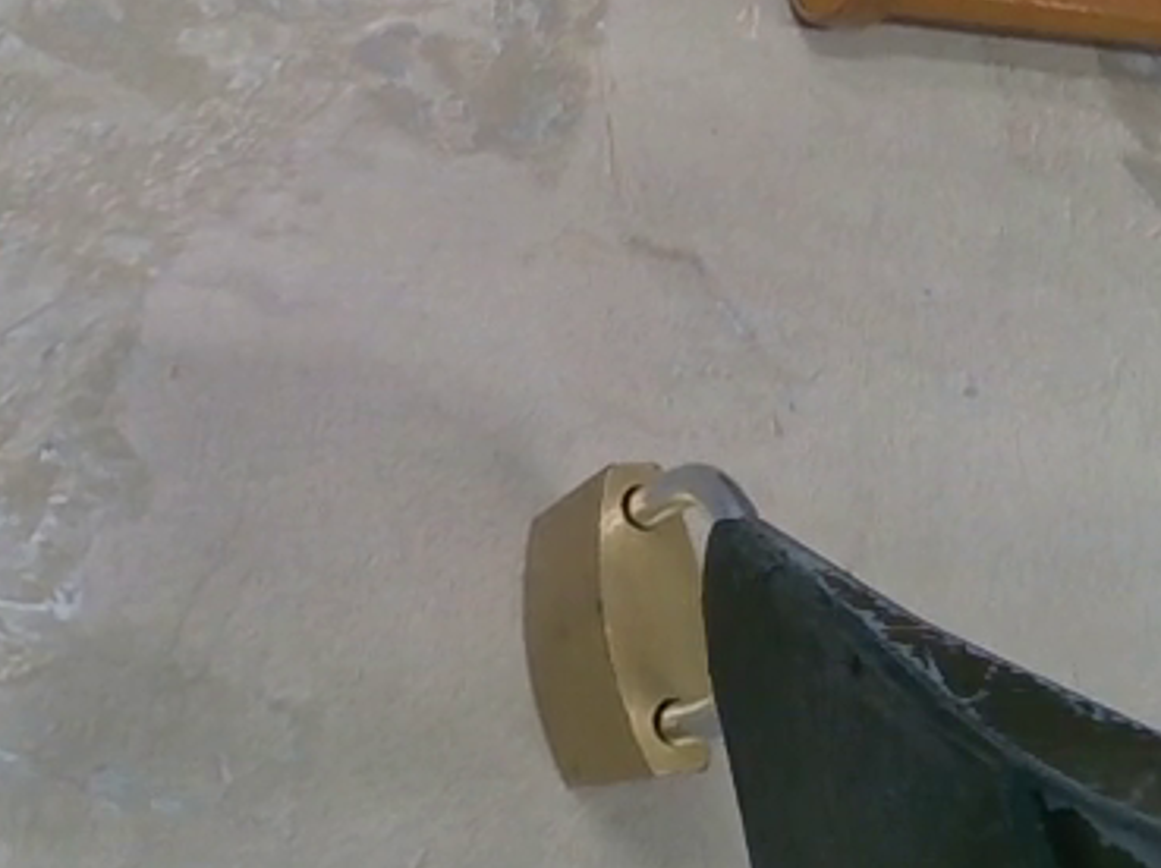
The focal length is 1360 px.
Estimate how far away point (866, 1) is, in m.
0.283
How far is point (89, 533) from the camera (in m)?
0.232
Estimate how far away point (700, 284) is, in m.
0.275
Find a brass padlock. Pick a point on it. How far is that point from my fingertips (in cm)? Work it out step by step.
Where the fingertips would meet: pixel (329, 557), depth: about 14.8 cm
Brass padlock: pixel (608, 595), depth: about 20.7 cm
Forward = object depth - fingertip depth = 20.7 - 14.8 = 5.9 cm
Right of the fingertips: about 4.0 cm
Down from the fingertips: about 1.6 cm
Distance = sqrt(forward^2 + right^2 + down^2) = sqrt(5.9^2 + 4.0^2 + 1.6^2) = 7.3 cm
